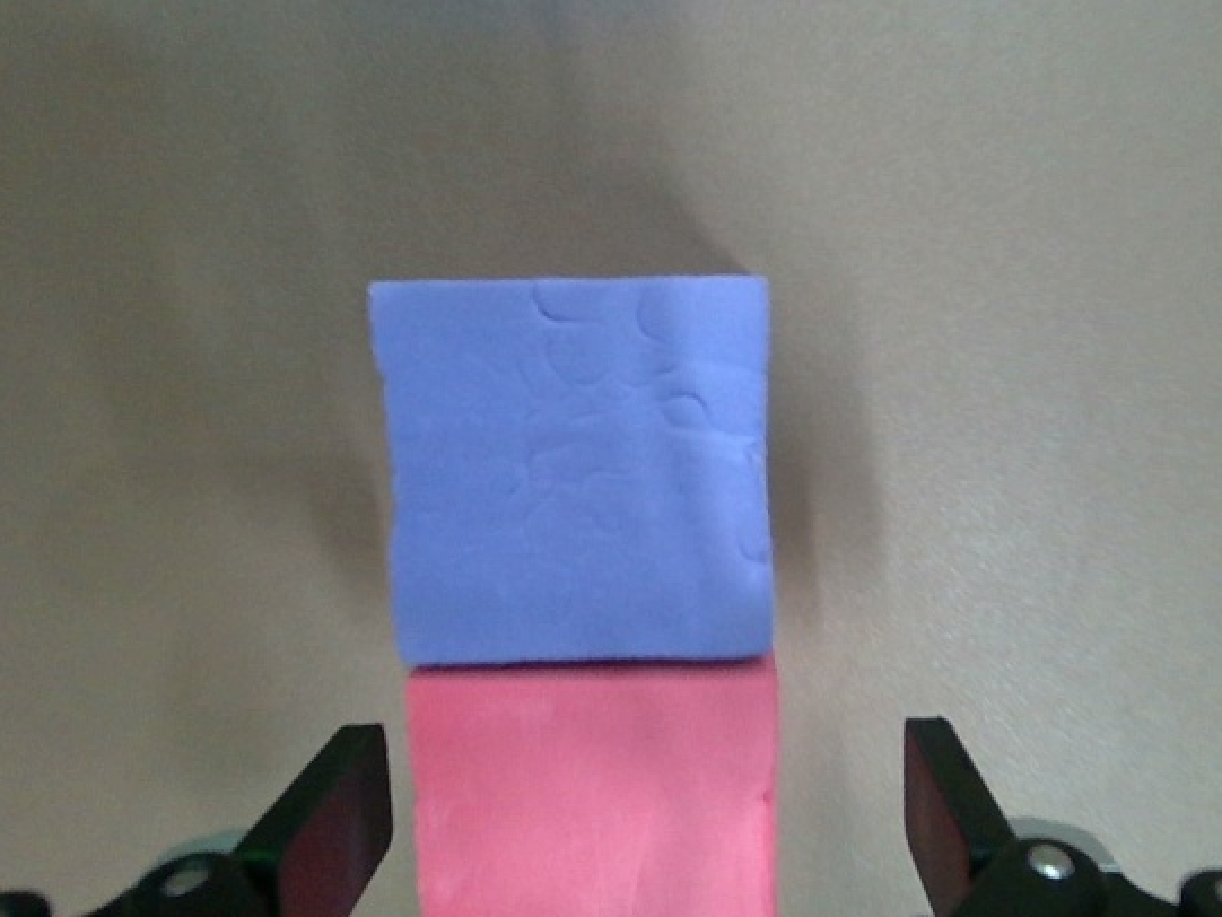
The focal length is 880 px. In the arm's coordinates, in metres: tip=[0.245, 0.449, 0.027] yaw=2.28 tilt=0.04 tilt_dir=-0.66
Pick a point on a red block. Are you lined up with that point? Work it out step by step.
Red block: pixel (590, 825)
Where the gripper would land: (648, 730)
Gap right in the picture: about -0.007 m
Gap up in the picture: about -0.002 m
Picture right, in the arm's axes = (cos(yaw), sin(yaw)) = (cos(2.28), sin(2.28)) = (-0.651, 0.759)
Picture up, in the arm's axes = (-sin(yaw), cos(yaw)) = (-0.759, -0.651)
Move = gap right * picture right + gap up * picture up = -0.007 * (-0.651, 0.759) + (-0.002) * (-0.759, -0.651) = (0.006, -0.004) m
Goal = tip + move = (0.245, 0.449) + (0.006, -0.004) = (0.251, 0.445) m
Length of the move = sqrt(0.006^2 + (-0.004)^2) = 0.007 m
Lined up (within 0.02 m)? 0.007 < 0.02, so yes
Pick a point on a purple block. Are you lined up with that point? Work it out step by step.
Purple block: pixel (577, 473)
Where the gripper would land: (648, 730)
Gap right in the picture: about -0.008 m
Gap up in the picture: about 0.054 m
Picture right, in the arm's axes = (cos(yaw), sin(yaw)) = (cos(2.28), sin(2.28)) = (-0.651, 0.759)
Picture up, in the arm's axes = (-sin(yaw), cos(yaw)) = (-0.759, -0.651)
Move = gap right * picture right + gap up * picture up = -0.008 * (-0.651, 0.759) + 0.054 * (-0.759, -0.651) = (-0.036, -0.041) m
Goal = tip + move = (0.245, 0.449) + (-0.036, -0.041) = (0.209, 0.408) m
Length of the move = sqrt((-0.036)^2 + (-0.041)^2) = 0.055 m
Lined up (within 0.02 m)? 0.055 >= 0.02, so no
